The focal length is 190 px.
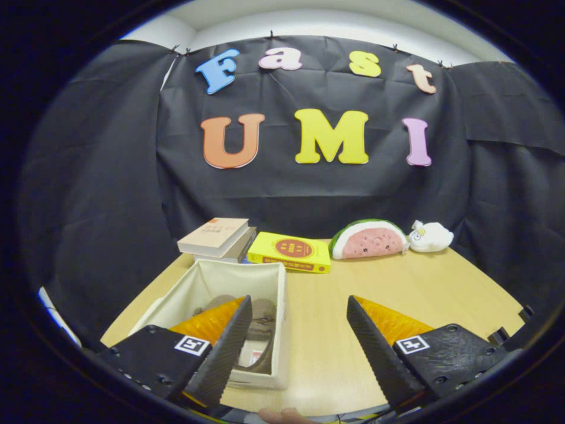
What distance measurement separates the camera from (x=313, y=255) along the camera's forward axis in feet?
1.991

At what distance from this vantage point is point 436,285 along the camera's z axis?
1.328 feet

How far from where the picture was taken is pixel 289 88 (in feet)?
2.666

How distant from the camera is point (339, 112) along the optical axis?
81.5 centimetres

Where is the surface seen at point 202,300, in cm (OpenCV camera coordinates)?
(-17.1, 20.5, 33.4)

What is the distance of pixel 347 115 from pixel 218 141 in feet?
2.202

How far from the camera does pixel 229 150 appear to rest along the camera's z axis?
91.2cm

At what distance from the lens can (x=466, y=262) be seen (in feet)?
1.564

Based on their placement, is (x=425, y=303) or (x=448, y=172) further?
(x=448, y=172)

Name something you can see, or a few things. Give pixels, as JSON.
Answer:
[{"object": "brownish shoe", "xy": [263, 317]}, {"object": "box", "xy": [276, 296]}]

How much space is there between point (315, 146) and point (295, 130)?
0.436 ft

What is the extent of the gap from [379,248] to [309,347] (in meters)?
0.466

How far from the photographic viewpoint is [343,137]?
0.844 metres

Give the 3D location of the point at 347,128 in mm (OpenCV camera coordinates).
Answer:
(307, -477, 831)

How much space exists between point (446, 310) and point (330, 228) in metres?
0.709

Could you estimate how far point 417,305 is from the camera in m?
0.346

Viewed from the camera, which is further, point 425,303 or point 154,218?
point 154,218

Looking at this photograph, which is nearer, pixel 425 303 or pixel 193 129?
pixel 425 303
